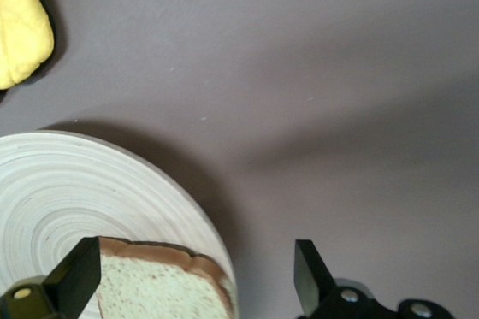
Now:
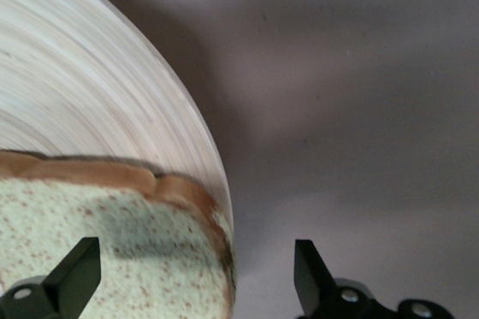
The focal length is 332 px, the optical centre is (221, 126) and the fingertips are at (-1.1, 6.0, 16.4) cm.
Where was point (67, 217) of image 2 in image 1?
[142, 279]
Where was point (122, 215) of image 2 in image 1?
[172, 280]
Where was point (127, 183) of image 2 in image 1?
[174, 261]
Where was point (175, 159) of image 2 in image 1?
[201, 247]
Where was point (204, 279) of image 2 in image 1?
out of view
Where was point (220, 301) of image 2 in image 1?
out of view
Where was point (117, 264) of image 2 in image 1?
[169, 308]
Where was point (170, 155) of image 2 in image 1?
[198, 244]
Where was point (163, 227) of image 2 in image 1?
[193, 287]
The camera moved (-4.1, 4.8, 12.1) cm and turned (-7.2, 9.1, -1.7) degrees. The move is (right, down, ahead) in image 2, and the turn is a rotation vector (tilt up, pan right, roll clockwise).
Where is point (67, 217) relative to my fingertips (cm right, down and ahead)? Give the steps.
In image 1: (142, 279)
Lens distortion: small
With the camera's turn undone = (142, 279) rotated by (7.2, -9.1, 1.7) degrees = (85, 234)
Disparity in x = 85 - 67 = 18 px
Pixels from centre = 85 - 221 = -136 px
Depth = (focal length × move right - pixels from centre × move ahead) / disparity = (332 × (-4.1) - (-136) × 12.1) / 18 = (-1361.2 - (-1645.6)) / 18 = 284.4 / 18 = 15.8 cm
Right of the camera ≈ -7.5 cm
Down from the camera ≈ 4.4 cm
Offset = (right, down, depth) - fingertips = (-7.5, 4.4, 15.8) - (-1.1, 6.0, 16.4) = (-6.4, -1.6, -0.6) cm
If I closed now, would that point be between the fingertips? no
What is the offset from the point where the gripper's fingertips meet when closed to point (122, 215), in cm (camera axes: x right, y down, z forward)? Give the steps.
In image 1: (172, 280)
Lens distortion: small, but there's too little parallax to triangulate reliably
Estimated depth ≈ 15.0 cm
Right of the camera = (x - centre x) × depth / focal length = (122 - 221) × 15.0 / 332 = -4.5 cm
Down from the camera = (y - centre y) × depth / focal length = (215 - 126) × 15.0 / 332 = 4.0 cm
Offset = (right, down, depth) - fingertips = (-4.5, 4.0, 15.0) - (-1.1, 6.0, 16.4) = (-3.4, -2.0, -1.4) cm
If I closed now, would that point be between the fingertips? no
